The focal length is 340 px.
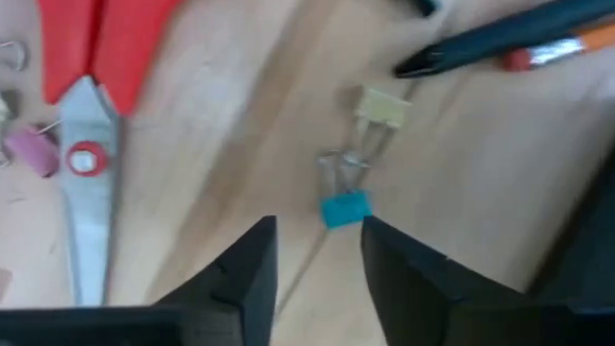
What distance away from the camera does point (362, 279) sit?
125 mm

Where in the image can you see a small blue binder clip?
(344, 209)

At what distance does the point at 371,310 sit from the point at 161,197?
3.30 inches

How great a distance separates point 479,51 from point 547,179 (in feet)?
0.175

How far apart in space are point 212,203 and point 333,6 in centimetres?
7.3

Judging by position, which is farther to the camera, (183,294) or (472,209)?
(472,209)

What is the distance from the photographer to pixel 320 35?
0.355ft

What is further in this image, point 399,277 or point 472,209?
point 472,209

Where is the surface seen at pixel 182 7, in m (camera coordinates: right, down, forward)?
(-0.037, -0.049, 0.103)

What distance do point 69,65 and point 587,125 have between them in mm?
166

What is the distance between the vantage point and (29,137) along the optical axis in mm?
103

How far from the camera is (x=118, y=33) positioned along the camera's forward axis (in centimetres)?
9.5

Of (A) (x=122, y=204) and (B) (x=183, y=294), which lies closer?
(B) (x=183, y=294)

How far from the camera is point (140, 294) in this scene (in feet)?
0.389

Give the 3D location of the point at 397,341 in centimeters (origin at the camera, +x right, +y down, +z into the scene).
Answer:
(2.1, 4.0, 8.3)

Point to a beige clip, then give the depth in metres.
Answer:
[382, 107], 0.114 metres

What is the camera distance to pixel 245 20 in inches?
4.15

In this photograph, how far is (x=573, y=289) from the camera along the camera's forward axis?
0.128 metres

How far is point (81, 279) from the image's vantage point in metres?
0.114

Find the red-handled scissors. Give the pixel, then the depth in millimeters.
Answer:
(90, 108), 100 millimeters
